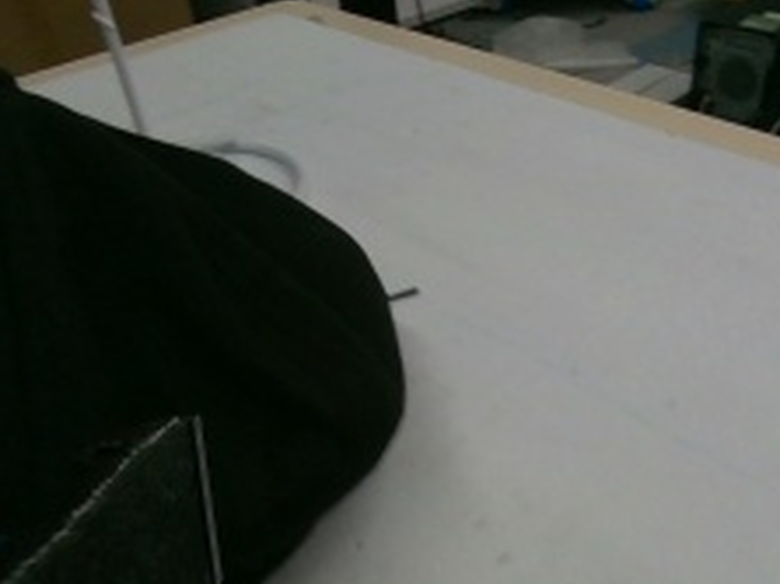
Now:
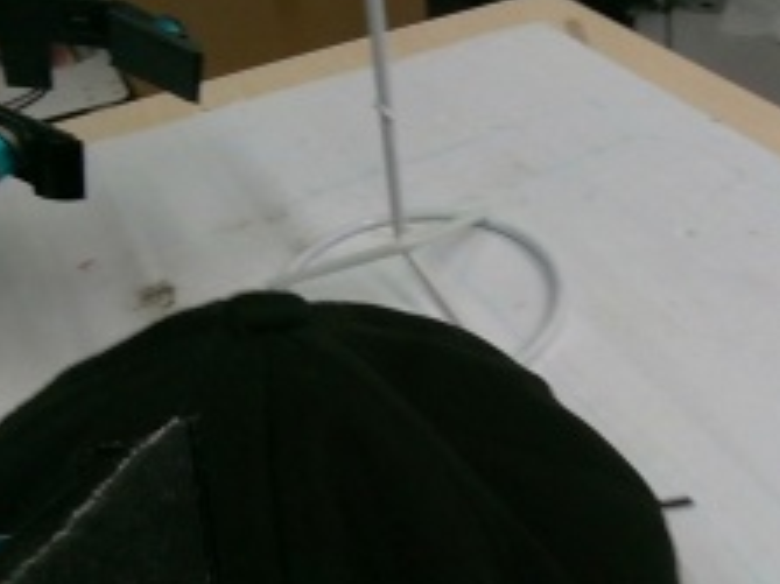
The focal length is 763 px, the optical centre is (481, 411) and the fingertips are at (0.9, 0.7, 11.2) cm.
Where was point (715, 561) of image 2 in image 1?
[436, 321]
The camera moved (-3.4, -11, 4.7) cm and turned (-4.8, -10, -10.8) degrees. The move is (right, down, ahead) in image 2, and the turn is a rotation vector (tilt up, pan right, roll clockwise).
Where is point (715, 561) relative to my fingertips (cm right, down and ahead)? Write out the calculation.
Same point in image 1: (436, 321)
Lens distortion: small
With the camera's turn undone = (436, 321) rotated by (4.8, 10, 10.8) degrees = (593, 260)
Shift in y = 260 - 561 = -301 px
Pixels from centre = 260 - 411 = -151 px
Depth = (focal length × move down - pixels from centre × move ahead) / shift = (763 × (-11) - (-151) × 4.7) / (-301) = (-8393 - (-709.7)) / (-301) = -7683.3 / (-301) = 25.5 cm
Right of the camera = (x - centre x) × depth / focal length = (715 - 481) × 25.5 / 763 = 7.8 cm
Down from the camera = (y - centre y) × depth / focal length = (561 - 411) × 25.5 / 763 = 5.0 cm
From the fingertips = (right, down, depth) - fingertips = (7.8, 5.0, 25.5) - (0.9, 0.7, 11.2) = (6.9, 4.3, 14.3) cm
Would closing now pinch that exact spot? no
